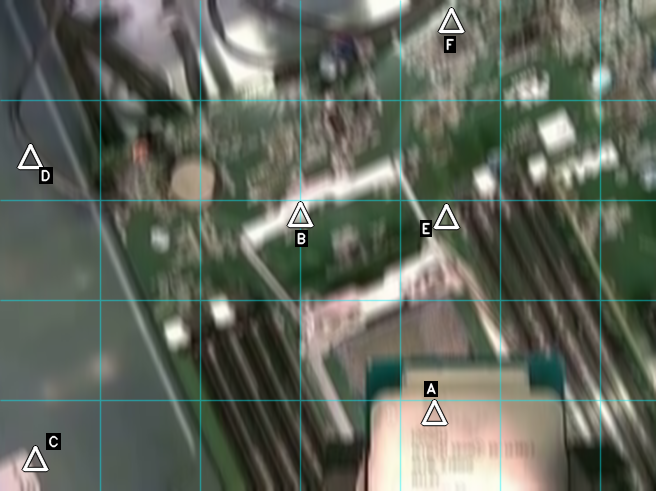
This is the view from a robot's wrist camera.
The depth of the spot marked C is 0.21 metres.
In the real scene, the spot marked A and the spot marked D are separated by 0.20 metres, point to point.
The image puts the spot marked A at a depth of 0.15 metres.
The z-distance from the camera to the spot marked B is 0.29 metres.
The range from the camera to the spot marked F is 0.28 metres.
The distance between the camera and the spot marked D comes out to 0.27 metres.
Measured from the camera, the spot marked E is 0.28 metres away.
